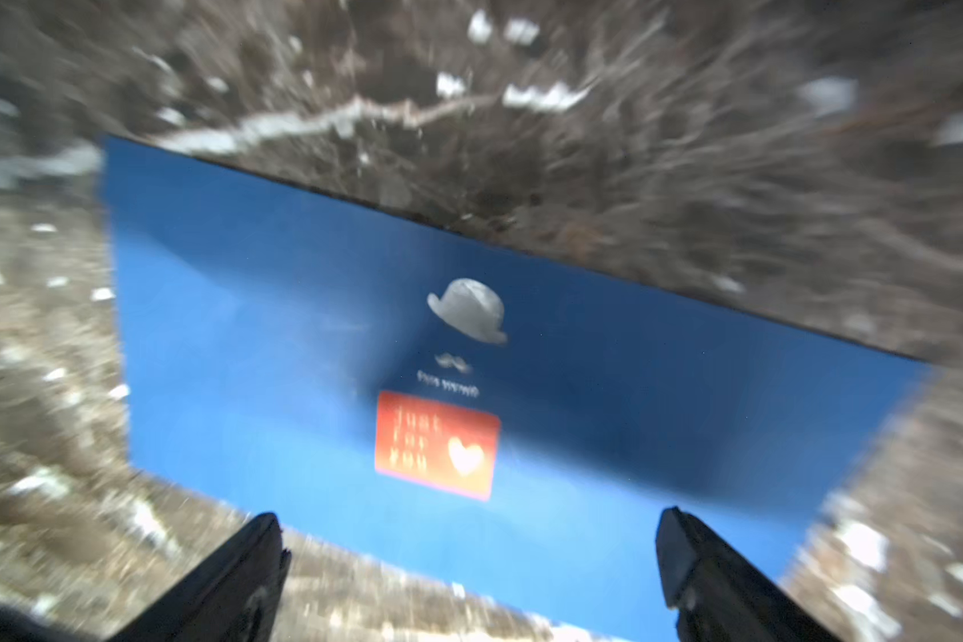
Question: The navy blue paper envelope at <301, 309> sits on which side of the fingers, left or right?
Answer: left

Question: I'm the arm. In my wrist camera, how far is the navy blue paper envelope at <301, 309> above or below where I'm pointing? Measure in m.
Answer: up 0.037

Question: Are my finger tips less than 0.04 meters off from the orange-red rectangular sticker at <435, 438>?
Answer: yep

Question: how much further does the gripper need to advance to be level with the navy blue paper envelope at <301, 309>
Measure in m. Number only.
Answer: 0.038

